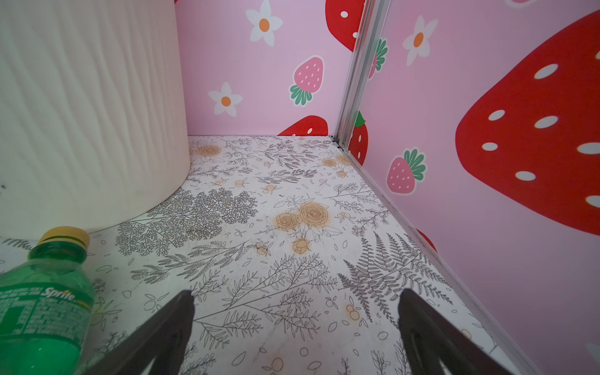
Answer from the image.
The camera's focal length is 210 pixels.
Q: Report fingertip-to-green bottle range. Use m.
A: About 0.160 m.
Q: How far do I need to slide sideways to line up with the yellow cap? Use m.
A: Left: 0.187 m.
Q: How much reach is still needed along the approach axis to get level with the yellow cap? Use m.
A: About 0.079 m.
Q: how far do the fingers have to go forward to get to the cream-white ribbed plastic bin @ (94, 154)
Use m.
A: About 0.117 m.
